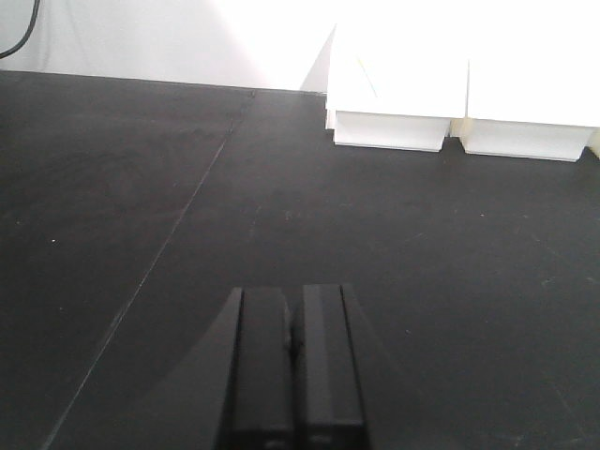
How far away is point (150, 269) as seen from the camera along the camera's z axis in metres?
0.362

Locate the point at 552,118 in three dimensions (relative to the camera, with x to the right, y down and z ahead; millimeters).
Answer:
(285, -91, 506)

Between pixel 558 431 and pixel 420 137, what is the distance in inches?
14.17

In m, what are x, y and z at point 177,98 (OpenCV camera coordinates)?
(-0.170, -0.158, 0.703)

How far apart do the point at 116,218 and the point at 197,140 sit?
18.6 cm

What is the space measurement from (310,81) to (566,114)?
0.377m

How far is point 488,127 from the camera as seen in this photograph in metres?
0.532

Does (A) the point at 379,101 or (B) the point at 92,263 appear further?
(A) the point at 379,101

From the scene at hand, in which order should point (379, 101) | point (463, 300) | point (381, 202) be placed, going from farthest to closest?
1. point (379, 101)
2. point (381, 202)
3. point (463, 300)

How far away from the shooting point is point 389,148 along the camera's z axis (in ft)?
1.856

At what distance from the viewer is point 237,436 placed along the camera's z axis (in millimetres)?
73

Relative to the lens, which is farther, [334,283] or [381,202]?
[381,202]

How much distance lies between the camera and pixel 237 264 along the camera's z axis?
0.369 m

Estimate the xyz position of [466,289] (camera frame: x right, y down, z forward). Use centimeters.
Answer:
(13.4, 6.6, 35.2)

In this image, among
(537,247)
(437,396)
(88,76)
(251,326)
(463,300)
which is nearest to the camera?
(251,326)

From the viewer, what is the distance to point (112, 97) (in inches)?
27.41

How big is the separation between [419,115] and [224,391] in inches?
19.29

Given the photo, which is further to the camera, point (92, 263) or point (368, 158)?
point (368, 158)

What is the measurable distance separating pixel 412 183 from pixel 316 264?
0.577 feet

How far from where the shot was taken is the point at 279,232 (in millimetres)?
408

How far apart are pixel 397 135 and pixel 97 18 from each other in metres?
0.521

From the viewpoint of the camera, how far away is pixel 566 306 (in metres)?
0.341

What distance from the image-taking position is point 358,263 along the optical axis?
374 millimetres
